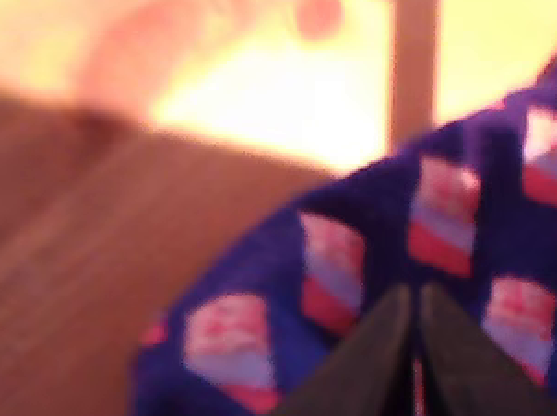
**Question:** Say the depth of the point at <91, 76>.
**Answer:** 18.1 cm.

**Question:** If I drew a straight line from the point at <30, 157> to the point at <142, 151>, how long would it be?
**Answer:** 2.1 cm.

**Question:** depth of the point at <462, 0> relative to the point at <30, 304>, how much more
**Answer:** 2.6 cm.

